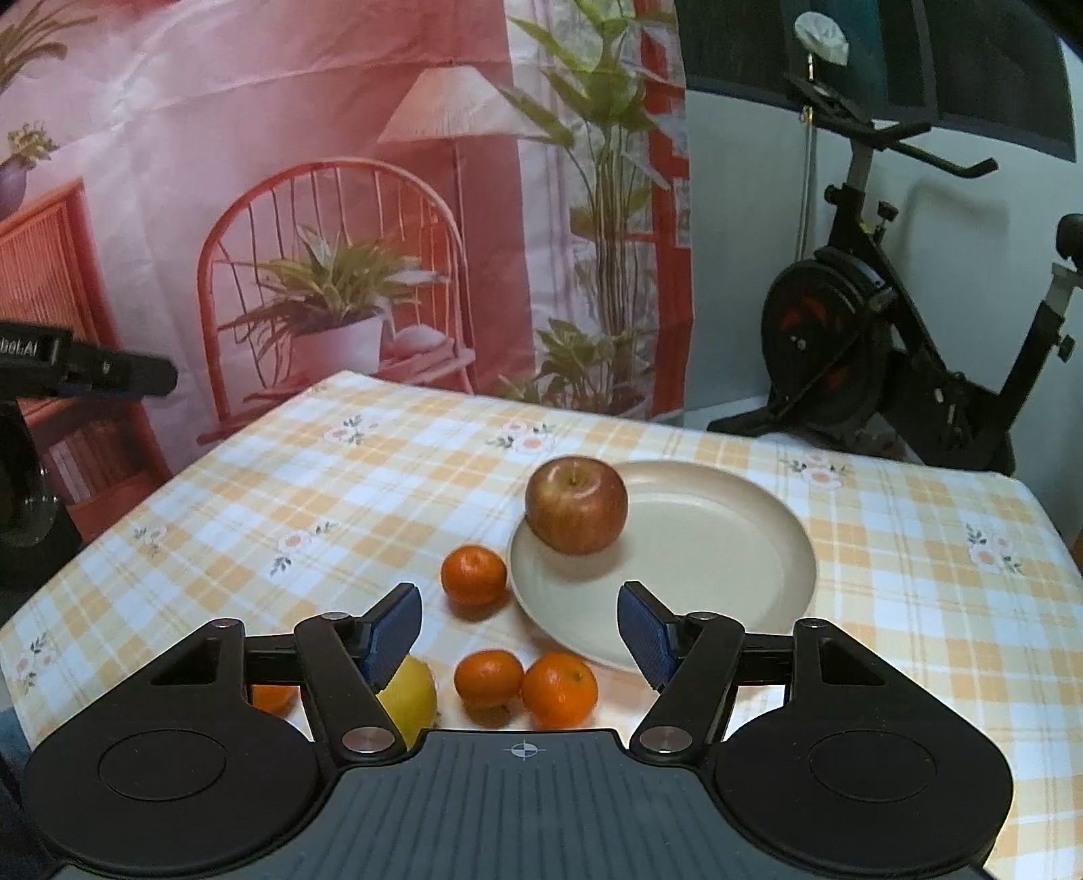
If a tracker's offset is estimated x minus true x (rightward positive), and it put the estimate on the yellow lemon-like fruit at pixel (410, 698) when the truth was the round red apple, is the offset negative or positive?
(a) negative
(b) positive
a
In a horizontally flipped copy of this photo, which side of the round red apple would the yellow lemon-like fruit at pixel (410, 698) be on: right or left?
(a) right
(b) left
a
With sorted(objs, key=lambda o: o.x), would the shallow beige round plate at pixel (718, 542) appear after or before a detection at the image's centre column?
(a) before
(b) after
b
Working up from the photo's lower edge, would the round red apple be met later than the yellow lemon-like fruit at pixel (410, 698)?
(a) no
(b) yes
b
